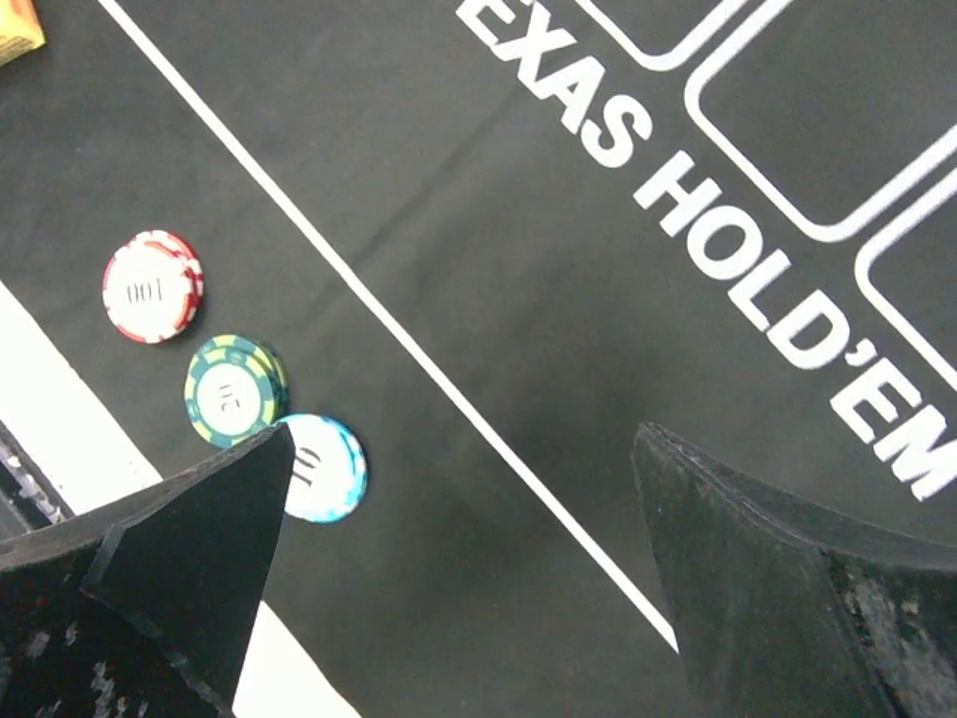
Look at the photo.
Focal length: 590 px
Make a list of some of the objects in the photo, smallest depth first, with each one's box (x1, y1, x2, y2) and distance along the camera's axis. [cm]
- blue poker chip: [281, 414, 368, 524]; 22.5 cm
- green poker chip: [184, 344, 283, 449]; 22.8 cm
- red poker chip: [103, 238, 200, 344]; 23.1 cm

